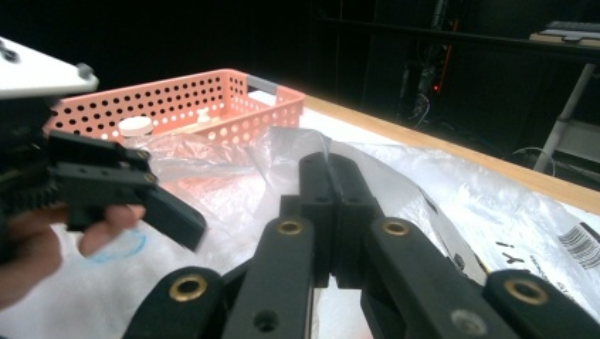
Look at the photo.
[request] Given 38 centimetres, is the pink perforated basket at pixel (178, 107) nearer the camera than that? Answer in JSON.
[reply] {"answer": false}
[request] How far is the surface at (526, 321) from where the picture was taken in centimeters? A rough figure will do. Answer in JSON.
[reply] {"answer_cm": 5}
[request] I'd like to know the distance between the surface at (477, 124) and the white-capped jar at pixel (135, 128). Report lengths in centimeters. A rough figure will do. Answer in JSON.
[reply] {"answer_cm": 178}
[request] Depth estimate for the white-capped jar at pixel (135, 128), please. Report lengths in centimeters. A rough figure will do. Answer in JSON.
[reply] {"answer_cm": 39}
[request] the surface at (125, 37) or the surface at (121, 115) nearer to camera
Answer in JSON.
[reply] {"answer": "surface at (121, 115)"}
[request] So how far away from us is the surface at (477, 124) in this picture in centimeters? A rough figure will do. Answer in JSON.
[reply] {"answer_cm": 170}
